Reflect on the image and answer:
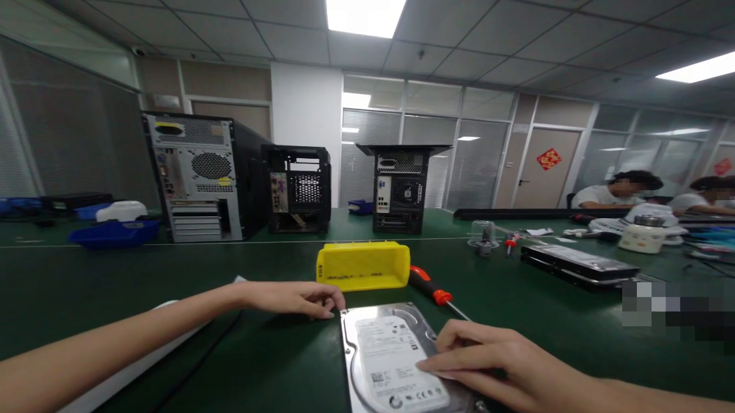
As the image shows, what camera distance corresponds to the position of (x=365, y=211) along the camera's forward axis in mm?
997

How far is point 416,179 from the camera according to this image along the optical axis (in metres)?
0.650

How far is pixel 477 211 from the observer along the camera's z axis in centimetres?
96.6

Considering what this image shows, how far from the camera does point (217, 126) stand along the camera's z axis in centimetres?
51.9

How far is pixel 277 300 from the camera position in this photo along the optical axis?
23.1cm

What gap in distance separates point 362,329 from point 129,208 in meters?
1.020

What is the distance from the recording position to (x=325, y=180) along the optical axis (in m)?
0.665

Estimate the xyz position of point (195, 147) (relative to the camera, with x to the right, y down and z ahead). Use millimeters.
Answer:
(-423, -194, 528)

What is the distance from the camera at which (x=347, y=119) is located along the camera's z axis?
3526mm

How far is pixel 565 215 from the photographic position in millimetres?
1118

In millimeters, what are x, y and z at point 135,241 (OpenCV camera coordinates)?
(-588, 117, 545)

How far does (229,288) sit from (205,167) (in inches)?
19.21

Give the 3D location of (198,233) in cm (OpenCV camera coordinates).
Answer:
(-46.3, 9.8, 58.6)

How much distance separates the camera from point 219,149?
0.536 meters

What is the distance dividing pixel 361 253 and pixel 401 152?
17.31 inches
